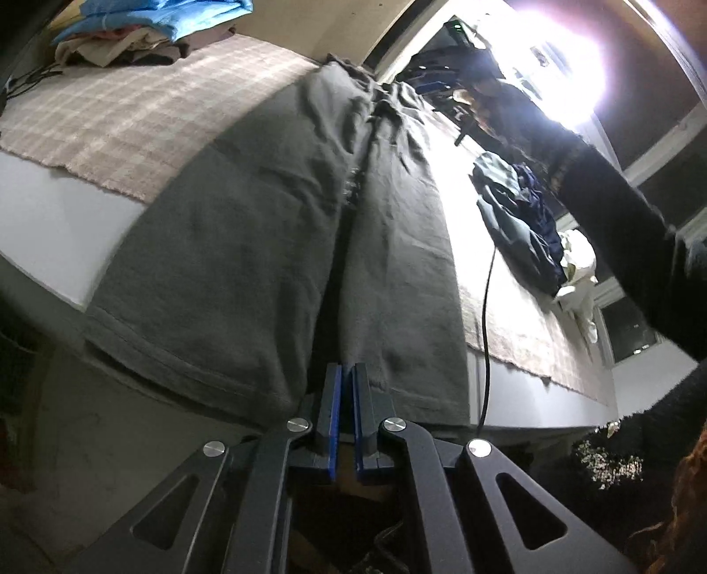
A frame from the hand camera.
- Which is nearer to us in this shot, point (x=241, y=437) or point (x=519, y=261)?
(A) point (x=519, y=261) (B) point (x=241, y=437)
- B
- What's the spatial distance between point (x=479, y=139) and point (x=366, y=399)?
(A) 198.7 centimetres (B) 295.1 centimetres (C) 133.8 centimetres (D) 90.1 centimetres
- D
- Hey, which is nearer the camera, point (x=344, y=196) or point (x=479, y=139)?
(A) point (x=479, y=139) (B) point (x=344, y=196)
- B
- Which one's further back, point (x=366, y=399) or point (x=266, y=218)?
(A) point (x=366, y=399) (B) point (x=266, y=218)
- B
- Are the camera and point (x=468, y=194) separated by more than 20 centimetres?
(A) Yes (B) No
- A
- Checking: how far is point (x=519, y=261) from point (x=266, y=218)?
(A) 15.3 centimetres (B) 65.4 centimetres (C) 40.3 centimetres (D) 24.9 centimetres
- C
